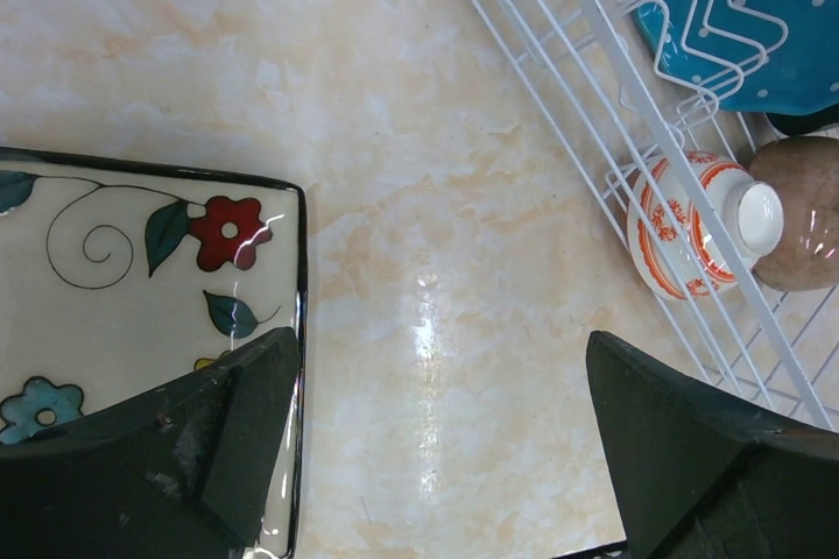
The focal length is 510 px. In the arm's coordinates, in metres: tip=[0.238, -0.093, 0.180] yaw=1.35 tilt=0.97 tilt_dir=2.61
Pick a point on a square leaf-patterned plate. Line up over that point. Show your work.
Square leaf-patterned plate: pixel (122, 267)
Spot straight below the gripper: (325, 321)
Offset right in the picture ~ -0.103 m
Offset up in the picture ~ 0.029 m
Picture right, in the arm's axes = (cos(yaw), sin(yaw)) = (cos(1.35), sin(1.35)) = (0.219, 0.976)
Picture up, in the arm's axes = (-sin(yaw), cos(yaw)) = (-0.976, 0.219)
Move = offset right * picture right + offset up * picture up = -0.103 * (0.219, 0.976) + 0.029 * (-0.976, 0.219) = (-0.051, -0.094) m
New position = tip + move = (0.238, -0.093) + (-0.051, -0.094) = (0.187, -0.187) m
Distance to move = sqrt((-0.051)**2 + (-0.094)**2) = 0.107 m
Lined up before moving (within 0.02 m)? 0.107 >= 0.02, so no
